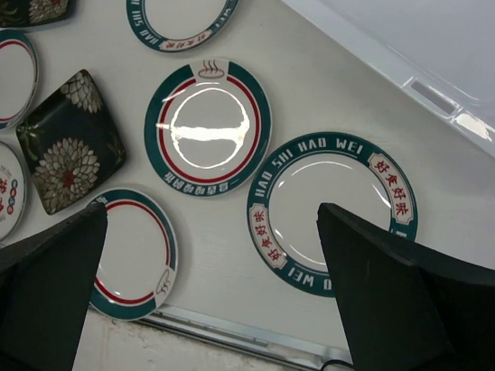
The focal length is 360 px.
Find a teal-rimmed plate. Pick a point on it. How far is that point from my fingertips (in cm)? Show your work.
Where the fingertips would meet: at (210, 212), depth ≈ 14.9 cm
Teal-rimmed plate: at (139, 262), depth ≈ 54.8 cm
Ahead = object depth - fingertip depth = 54.8 - 14.9 = 39.9 cm
Right of the fingertips ≈ -11.4 cm
Down from the fingertips ≈ 14.0 cm
Straight-line distance = √(ahead² + right² + down²) = √(39.9² + (-11.4)² + 14.0²) = 43.8 cm
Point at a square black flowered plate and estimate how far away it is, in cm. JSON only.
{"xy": [70, 144], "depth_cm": 61.2}
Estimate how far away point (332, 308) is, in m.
0.438
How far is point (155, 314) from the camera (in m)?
0.533
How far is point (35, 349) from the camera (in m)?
0.091
